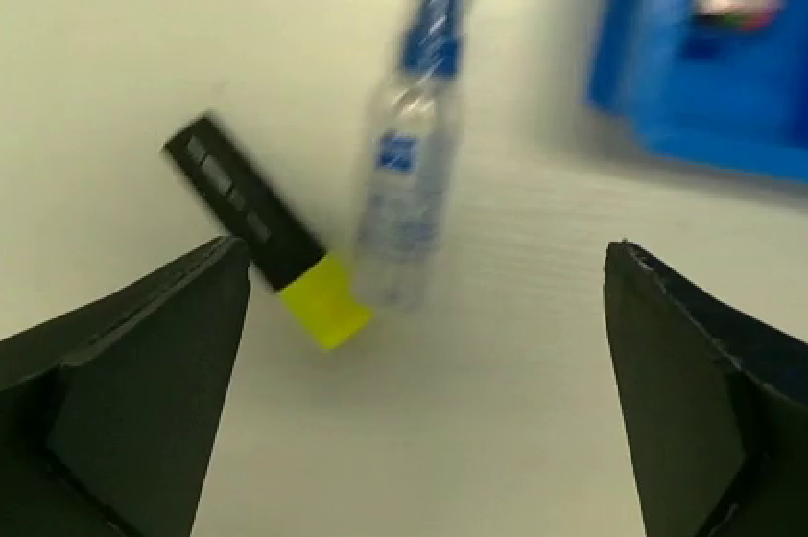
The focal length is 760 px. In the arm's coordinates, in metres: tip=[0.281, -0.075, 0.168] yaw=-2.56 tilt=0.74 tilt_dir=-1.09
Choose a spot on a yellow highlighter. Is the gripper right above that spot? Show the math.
Yellow highlighter: at (263, 229)
Going straight down, the gripper lands at: (406, 165)
Offset right in the picture ≈ -0.055 m
Offset up in the picture ≈ -0.027 m
Picture right, in the arm's axes = (cos(yaw), sin(yaw)) = (cos(-2.56), sin(-2.56)) = (-0.836, -0.549)
Picture up, in the arm's axes = (-sin(yaw), cos(yaw)) = (0.549, -0.836)
Move = offset right · picture right + offset up · picture up = -0.055 · (-0.836, -0.549) + (-0.027) · (0.549, -0.836) = (0.031, 0.053) m
Goal = tip + move = (0.281, -0.075) + (0.031, 0.053) = (0.312, -0.022) m
Distance to move = √(0.031² + 0.053²) = 0.061 m
Lined up (within 0.02 m)? 0.061 ≥ 0.02, so no
